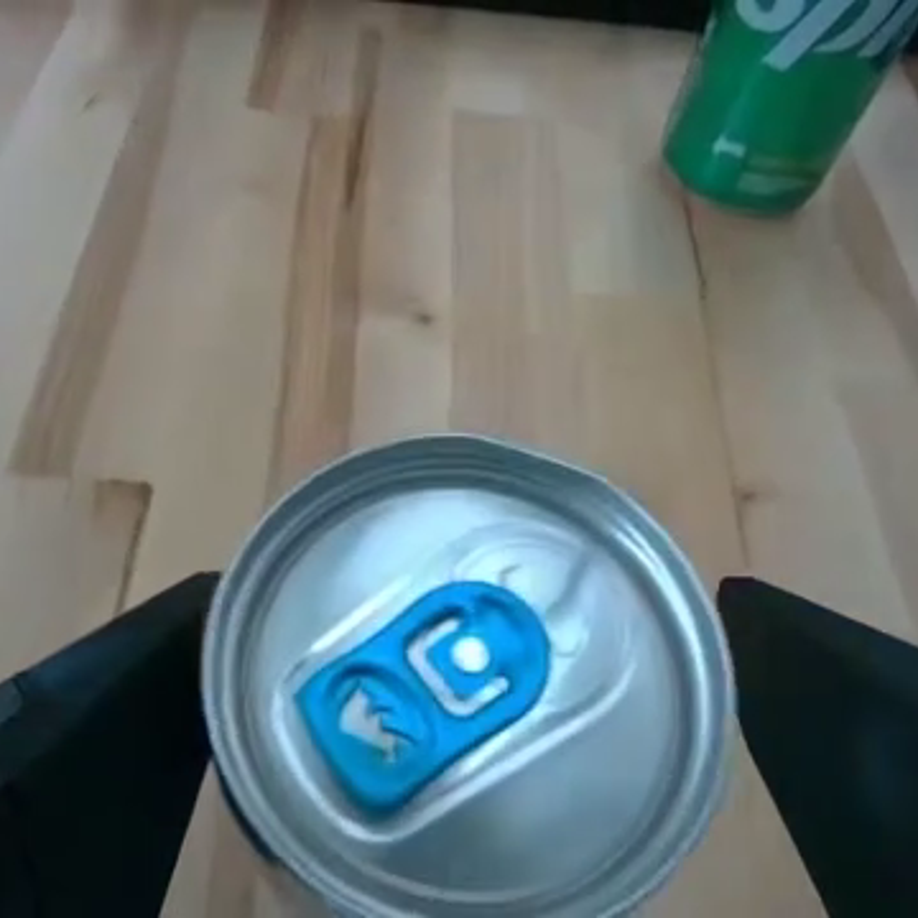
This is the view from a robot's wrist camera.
The camera is separated from the blue pull-tab by 3 in.
